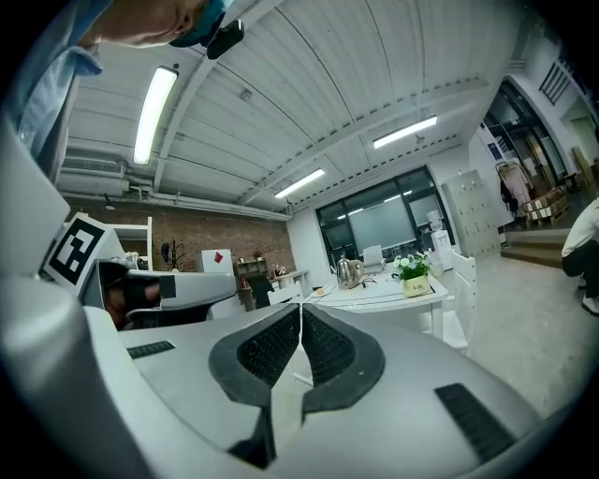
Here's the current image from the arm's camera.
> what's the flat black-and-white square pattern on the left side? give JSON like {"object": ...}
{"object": "fiducial marker tag"}
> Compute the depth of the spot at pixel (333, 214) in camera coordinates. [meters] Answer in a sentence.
It's about 4.46 m away.
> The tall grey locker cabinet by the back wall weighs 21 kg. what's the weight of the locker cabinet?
21 kg
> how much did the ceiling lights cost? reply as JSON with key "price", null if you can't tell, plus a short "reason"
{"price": null, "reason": "can't tell the cost from a photo"}
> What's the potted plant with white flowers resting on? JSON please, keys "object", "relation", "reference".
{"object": "potted plant", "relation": "on", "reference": "white table"}
